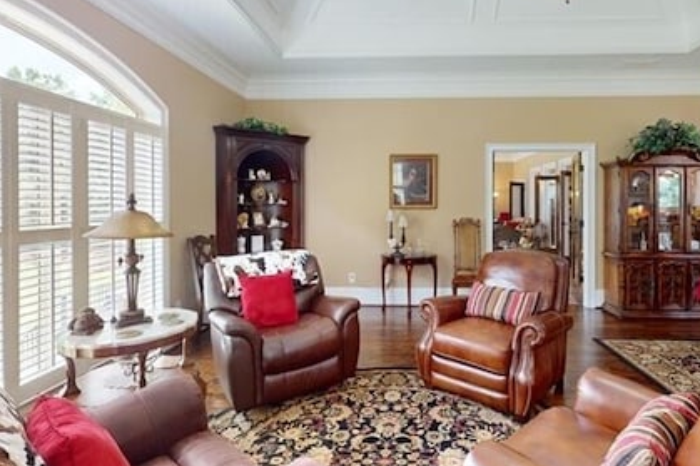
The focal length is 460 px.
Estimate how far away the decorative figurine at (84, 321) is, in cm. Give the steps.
Edges: (68, 322), (104, 322)
Actual size ≈ 19.9 cm
Size in pixels = 104 - 68 = 36 px
Distance from the camera = focal length * actual size / size in pixels = 460 * 19.9 / 36 = 254.3 cm
